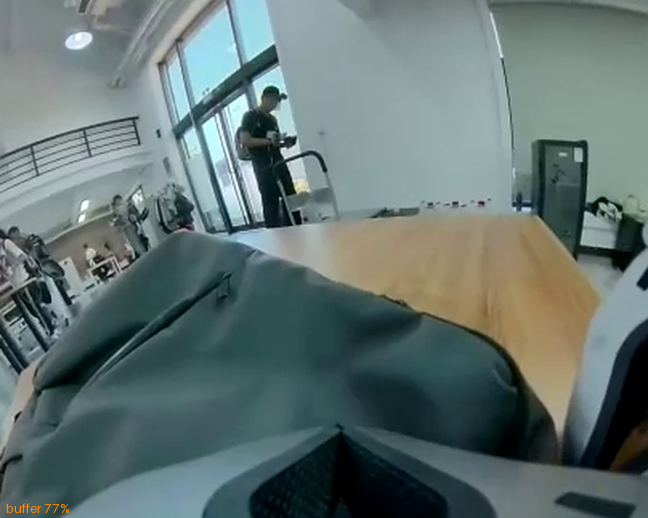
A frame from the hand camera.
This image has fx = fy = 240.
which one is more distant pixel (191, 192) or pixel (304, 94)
pixel (191, 192)
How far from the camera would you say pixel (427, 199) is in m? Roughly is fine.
2.7
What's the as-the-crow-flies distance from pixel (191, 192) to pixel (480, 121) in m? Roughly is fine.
5.7
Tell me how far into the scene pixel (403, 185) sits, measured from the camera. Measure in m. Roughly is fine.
2.8
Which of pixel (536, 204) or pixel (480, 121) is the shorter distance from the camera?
pixel (536, 204)
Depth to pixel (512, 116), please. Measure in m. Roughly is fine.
1.9
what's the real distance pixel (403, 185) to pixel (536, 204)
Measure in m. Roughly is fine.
1.5
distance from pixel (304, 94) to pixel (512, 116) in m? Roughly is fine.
2.4
